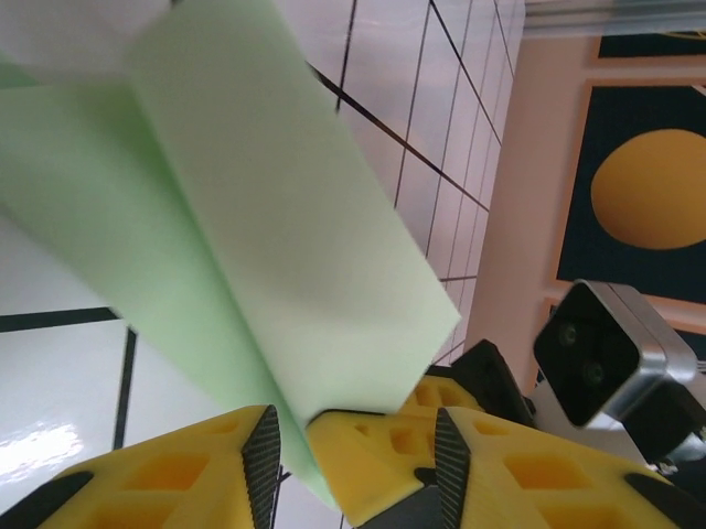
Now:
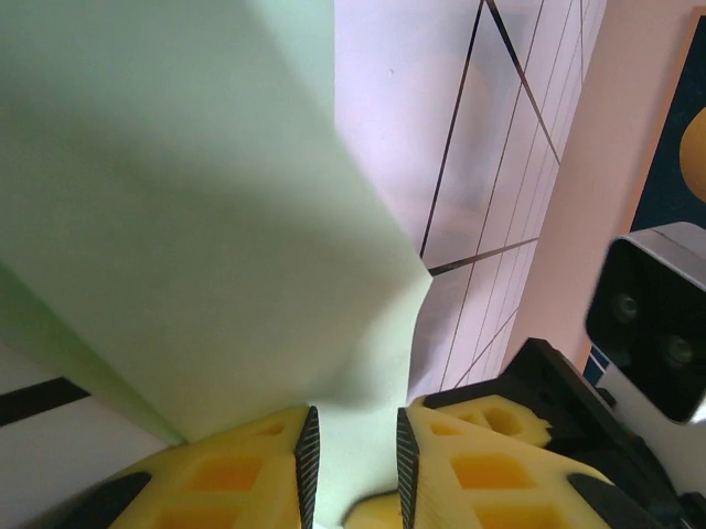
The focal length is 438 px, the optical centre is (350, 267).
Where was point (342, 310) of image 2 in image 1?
[231, 301]
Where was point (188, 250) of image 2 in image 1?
[119, 252]
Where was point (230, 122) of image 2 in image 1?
[142, 187]
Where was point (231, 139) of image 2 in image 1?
[143, 195]
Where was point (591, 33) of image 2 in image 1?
[500, 102]
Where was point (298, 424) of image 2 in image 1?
on the gripper
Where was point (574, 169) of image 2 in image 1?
[505, 213]
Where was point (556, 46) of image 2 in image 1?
[448, 117]
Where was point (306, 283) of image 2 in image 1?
[201, 280]
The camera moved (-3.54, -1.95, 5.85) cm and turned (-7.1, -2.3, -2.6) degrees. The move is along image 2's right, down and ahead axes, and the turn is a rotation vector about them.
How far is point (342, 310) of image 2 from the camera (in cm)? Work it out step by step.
Match in image 1: (231, 301)
Lens distortion: small
Corrected for the turn = (231, 301) rotated by (7.1, 2.3, 2.6) degrees = (250, 242)
Parallax in x = 250 - 342 = -92 px
Pixels from centre = 250 - 350 = -100 px
Depth = (focal length * move right - pixels from centre * move ahead) / parallax = (438 * (-3.54) - (-100) * 5.85) / (-92) = (-1550.52 - (-585)) / (-92) = -965.52 / (-92) = 10.5 cm
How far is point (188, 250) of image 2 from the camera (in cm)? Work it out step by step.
Match in image 1: (119, 252)
Lens distortion: small
Corrected for the turn = (119, 252) rotated by (7.1, 2.3, 2.6) degrees = (140, 188)
Parallax in y = 188 - 250 = -62 px
Pixels from centre = 188 - 267 = -79 px
Depth = (focal length * move down - pixels from centre * move ahead) / parallax = (438 * (-1.95) - (-79) * 5.85) / (-62) = (-854.1 - (-462.15)) / (-62) = -391.95 / (-62) = 6.3 cm
